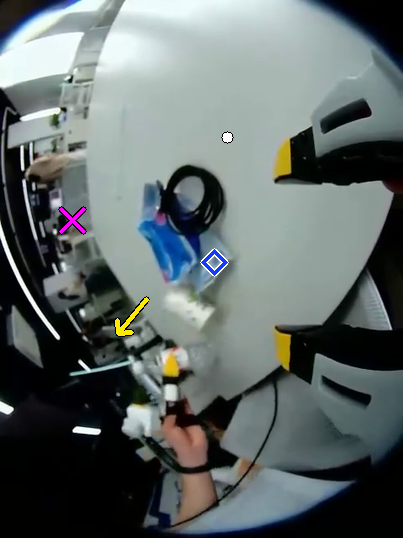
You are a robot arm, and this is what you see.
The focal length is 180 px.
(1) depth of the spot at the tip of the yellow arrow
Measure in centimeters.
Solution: about 146.8 cm
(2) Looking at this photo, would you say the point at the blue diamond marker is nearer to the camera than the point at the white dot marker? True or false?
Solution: false
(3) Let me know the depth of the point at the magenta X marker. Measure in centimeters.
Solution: about 97.6 cm
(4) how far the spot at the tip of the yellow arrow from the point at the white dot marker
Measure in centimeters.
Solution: about 172.6 cm
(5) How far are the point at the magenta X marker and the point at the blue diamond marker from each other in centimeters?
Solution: about 116.7 cm
